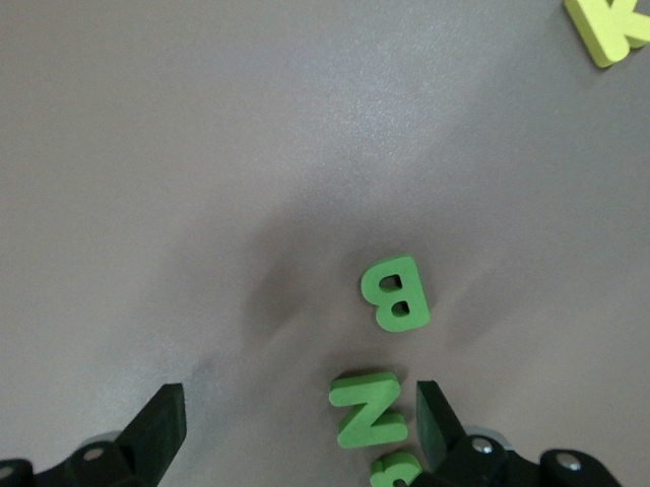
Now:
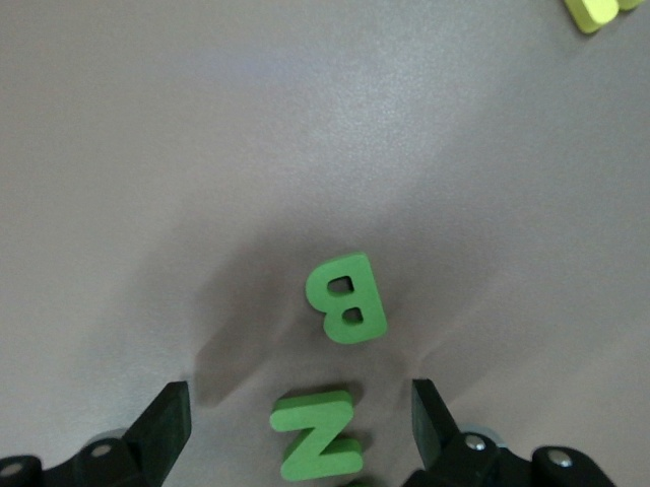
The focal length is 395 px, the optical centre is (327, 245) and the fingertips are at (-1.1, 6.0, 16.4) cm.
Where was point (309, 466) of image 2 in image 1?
[361, 435]
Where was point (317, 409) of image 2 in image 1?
[368, 387]
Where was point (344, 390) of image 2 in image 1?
[391, 371]
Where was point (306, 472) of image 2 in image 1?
[359, 441]
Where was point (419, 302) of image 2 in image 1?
[457, 297]
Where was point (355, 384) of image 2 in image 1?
[401, 365]
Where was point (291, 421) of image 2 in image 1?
[347, 398]
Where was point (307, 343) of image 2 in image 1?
[360, 330]
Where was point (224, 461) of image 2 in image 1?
[287, 433]
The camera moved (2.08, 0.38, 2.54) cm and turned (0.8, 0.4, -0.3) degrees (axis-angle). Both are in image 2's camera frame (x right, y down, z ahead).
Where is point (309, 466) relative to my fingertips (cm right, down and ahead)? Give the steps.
Match in image 1: (361, 435)
Lens distortion: small
Without the rotation = (361, 435) rotated by (-0.8, -0.4, 0.3) degrees = (357, 442)
Parallax in x = 357 − 309 = 48 px
Pixels from centre = 357 − 327 = 30 px
Depth = (focal length × move right − pixels from centre × move ahead) ÷ parallax = (395 × 2.08 − 30 × 2.54) ÷ 48 = (821.6 − 76.2) ÷ 48 = 745.4 ÷ 48 = 15.5 cm
Right of the camera = (x − centre x) × depth ÷ focal length = (309 − 327) × 15.5 ÷ 395 = -0.7 cm
Down from the camera = (y − centre y) × depth ÷ focal length = (466 − 245) × 15.5 ÷ 395 = 8.7 cm
From the fingertips = (right, down, depth) − fingertips = (-0.7, 8.7, 15.5) − (-1.1, 6.0, 16.4) = (0.4, 2.7, -0.9) cm
Between the fingers? no
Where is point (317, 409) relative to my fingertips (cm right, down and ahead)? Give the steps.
Match in image 1: (368, 387)
Lens distortion: small
Without the rotation = (368, 387) rotated by (-0.8, -0.4, 0.3) degrees = (365, 393)
Parallax in x = 365 − 317 = 48 px
Pixels from centre = 365 − 327 = 38 px
Depth = (focal length × move right − pixels from centre × move ahead) ÷ parallax = (395 × 2.08 − 38 × 2.54) ÷ 48 = (821.6 − 96.52) ÷ 48 = 725.08 ÷ 48 = 15.1 cm
Right of the camera = (x − centre x) × depth ÷ focal length = (317 − 327) × 15.1 ÷ 395 = -0.4 cm
Down from the camera = (y − centre y) × depth ÷ focal length = (409 − 245) × 15.1 ÷ 395 = 6.3 cm
From the fingertips = (right, down, depth) − fingertips = (-0.4, 6.3, 15.1) − (-1.1, 6.0, 16.4) = (0.7, 0.3, -1.3) cm
Between the fingers? yes
